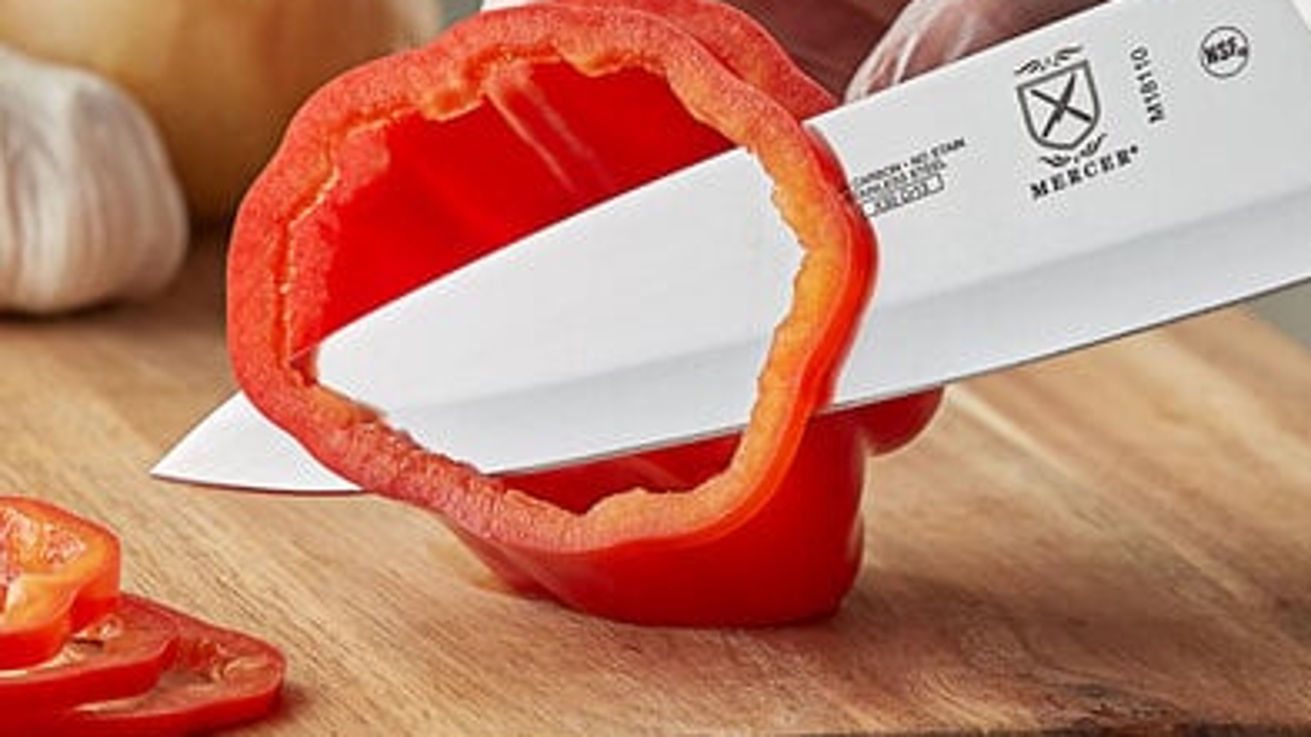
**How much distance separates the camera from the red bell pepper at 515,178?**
Estimated at 1.088 m.

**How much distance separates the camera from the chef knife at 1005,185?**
Estimated at 1.045 m.

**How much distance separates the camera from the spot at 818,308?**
Estimated at 1.035 m.

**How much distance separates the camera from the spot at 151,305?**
Estimated at 1.286 m.

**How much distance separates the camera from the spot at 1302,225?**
Estimated at 1.042 m.

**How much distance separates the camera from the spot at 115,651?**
Estimated at 0.995 m.

